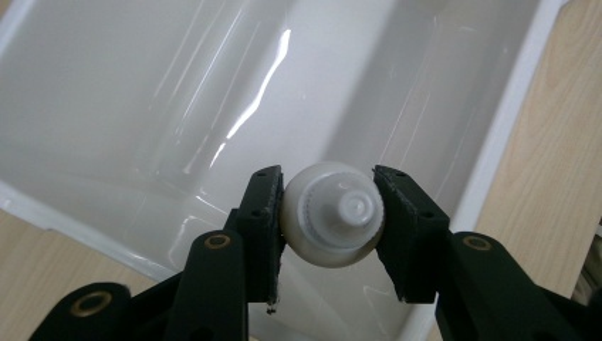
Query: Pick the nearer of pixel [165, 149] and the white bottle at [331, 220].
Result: Pretty sure it's the white bottle at [331, 220].
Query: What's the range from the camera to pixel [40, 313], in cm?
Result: It's roughly 22.3 centimeters from the lens.
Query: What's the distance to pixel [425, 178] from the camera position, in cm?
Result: It's about 23.0 centimeters away.
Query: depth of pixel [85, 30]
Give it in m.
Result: I'd say 0.144 meters.
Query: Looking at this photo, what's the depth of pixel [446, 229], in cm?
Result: Approximately 7.4 centimeters.
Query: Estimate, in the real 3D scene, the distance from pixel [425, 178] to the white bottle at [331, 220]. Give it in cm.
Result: I'd say 17.3 centimeters.
